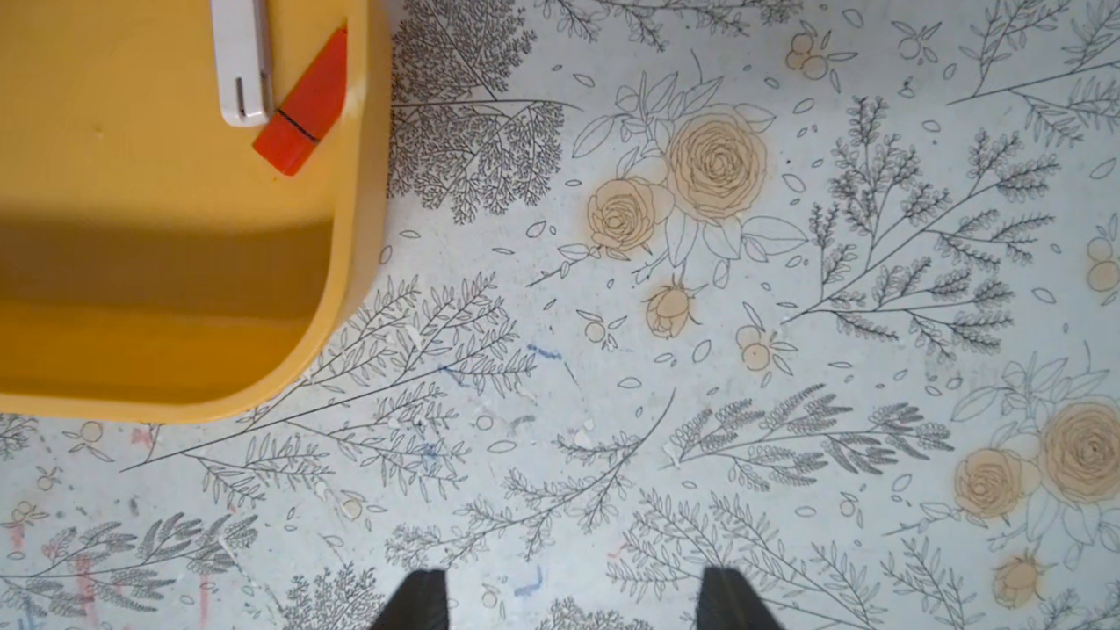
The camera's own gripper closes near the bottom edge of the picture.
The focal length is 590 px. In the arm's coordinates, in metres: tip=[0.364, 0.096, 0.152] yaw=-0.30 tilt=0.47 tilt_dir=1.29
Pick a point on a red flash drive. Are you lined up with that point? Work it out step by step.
Red flash drive: at (313, 105)
Spot straight below the gripper: (578, 402)
Gap right in the picture: about -0.101 m
Gap up in the picture: about 0.105 m
Picture right, in the arm's axes = (cos(yaw), sin(yaw)) = (cos(-0.30), sin(-0.30)) = (0.955, -0.296)
Picture up, in the arm's axes = (-sin(yaw), cos(yaw)) = (0.296, 0.955)
Move = gap right * picture right + gap up * picture up = -0.101 * (0.955, -0.296) + 0.105 * (0.296, 0.955) = (-0.065, 0.130) m
Target = tip + move = (0.364, 0.096) + (-0.065, 0.130) = (0.299, 0.226) m
Distance to move = sqrt((-0.065)^2 + 0.130^2) = 0.145 m
Lined up (within 0.02 m)? 0.145 >= 0.02, so no
